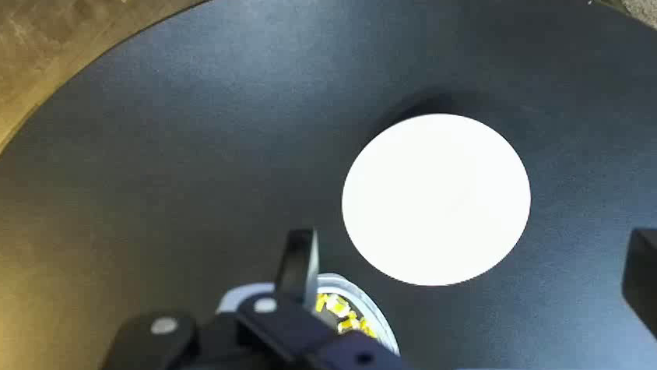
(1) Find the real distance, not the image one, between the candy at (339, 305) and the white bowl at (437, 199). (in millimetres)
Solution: Around 161 mm.
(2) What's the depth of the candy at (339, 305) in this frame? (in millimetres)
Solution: Around 612 mm.
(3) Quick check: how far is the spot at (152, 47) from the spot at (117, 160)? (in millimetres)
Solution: Around 117 mm.
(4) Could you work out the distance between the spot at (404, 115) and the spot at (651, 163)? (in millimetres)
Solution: Around 247 mm.
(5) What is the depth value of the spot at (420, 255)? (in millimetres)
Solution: Around 547 mm.
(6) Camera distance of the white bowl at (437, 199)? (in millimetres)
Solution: Around 553 mm.
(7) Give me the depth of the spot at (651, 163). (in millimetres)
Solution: Around 539 mm.
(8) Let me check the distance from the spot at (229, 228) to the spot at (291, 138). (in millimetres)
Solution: Around 118 mm.
